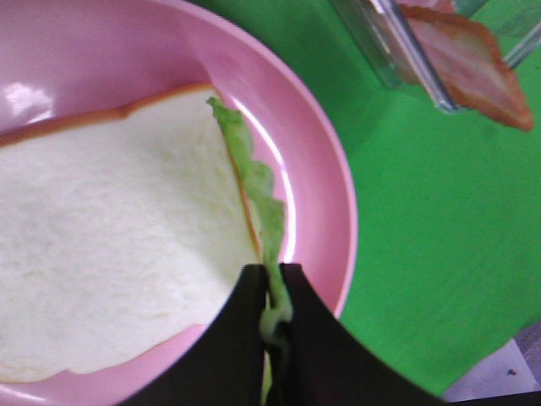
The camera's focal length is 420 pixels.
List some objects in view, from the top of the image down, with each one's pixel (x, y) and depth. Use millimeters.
1. clear plastic container: [379, 28], 180 mm
2. pink plate: [59, 57], 156 mm
3. ham slice: [467, 58], 136 mm
4. white bread slice: [123, 230], 162 mm

